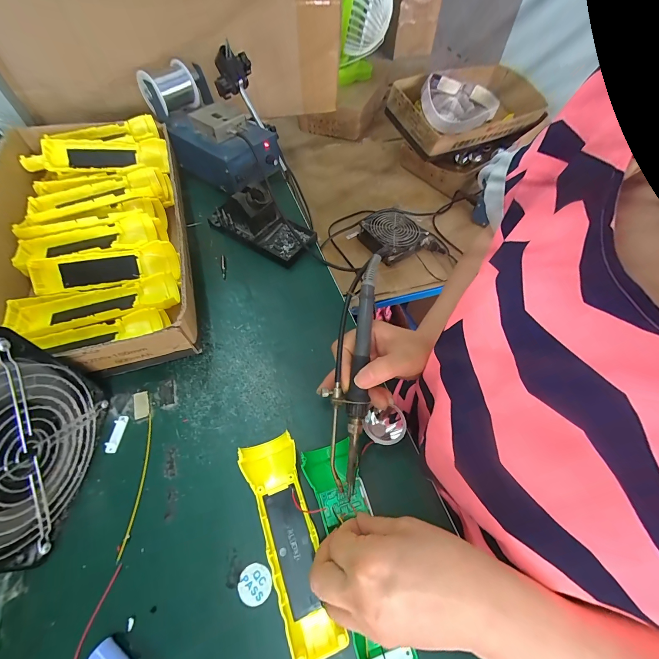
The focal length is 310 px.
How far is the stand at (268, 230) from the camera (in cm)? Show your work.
Endpoints: (228, 198), (296, 260)
Physical size ≈ 13.8 cm
Size in pixels = √((296 − 228)² + (260 − 198)²) = 92 px
Distance = focal length × physical size / size in pixels = 310 × 13.8 / 92 = 46.5 cm
